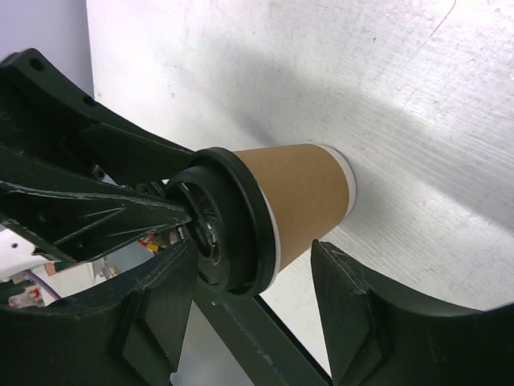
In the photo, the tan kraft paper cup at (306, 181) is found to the right of the gripper.
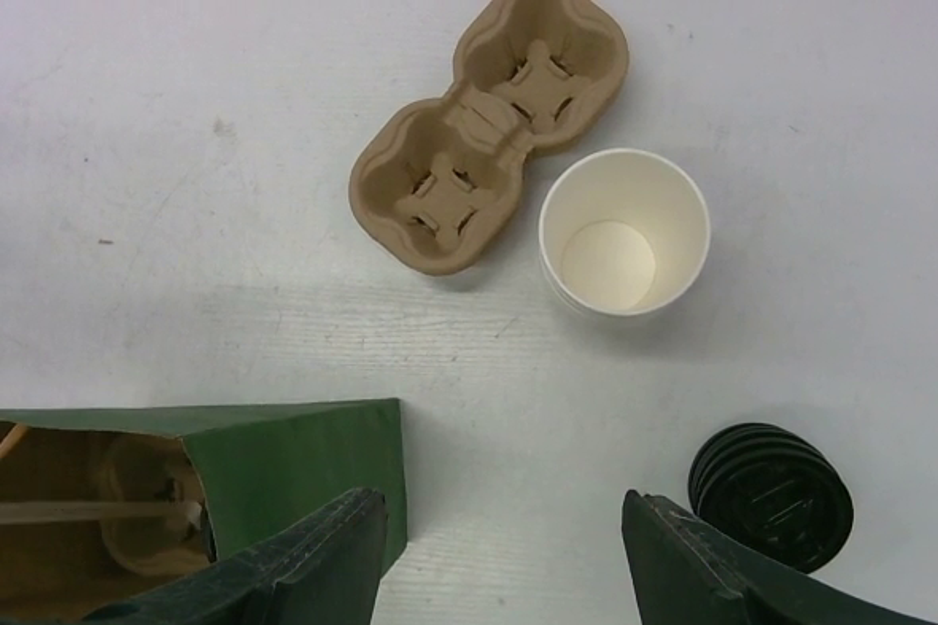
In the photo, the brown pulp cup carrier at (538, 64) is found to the right of the gripper.
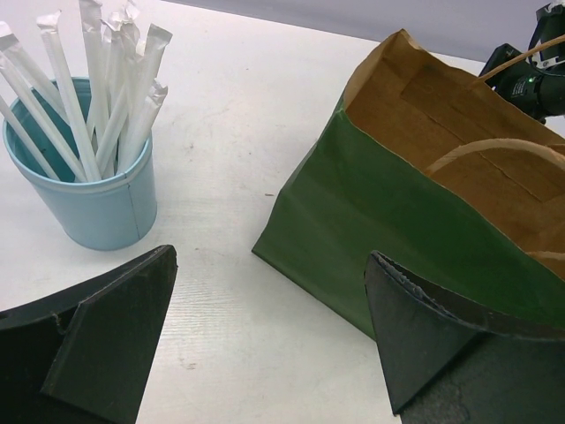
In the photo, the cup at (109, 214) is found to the left of the gripper.
